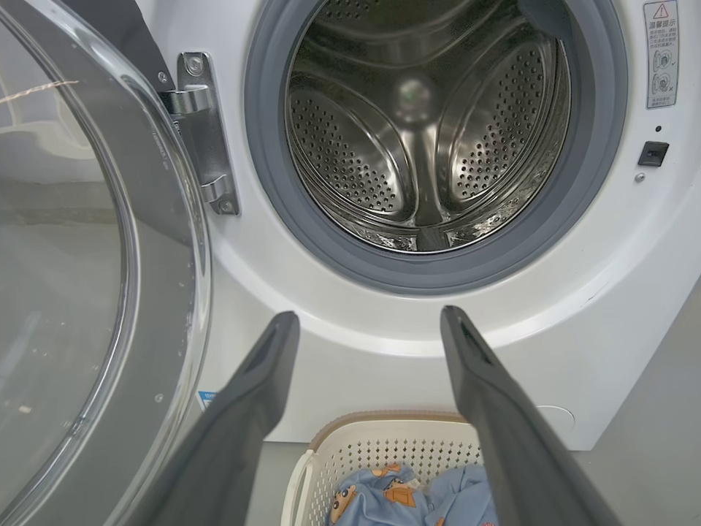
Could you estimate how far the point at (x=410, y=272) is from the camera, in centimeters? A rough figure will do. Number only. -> 39
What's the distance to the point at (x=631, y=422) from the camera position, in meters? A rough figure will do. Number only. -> 0.57
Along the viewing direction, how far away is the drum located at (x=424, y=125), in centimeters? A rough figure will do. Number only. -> 60
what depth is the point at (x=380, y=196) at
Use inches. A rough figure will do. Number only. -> 26
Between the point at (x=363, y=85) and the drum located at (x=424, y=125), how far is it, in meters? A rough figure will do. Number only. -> 0.12
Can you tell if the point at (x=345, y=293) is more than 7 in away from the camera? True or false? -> True.
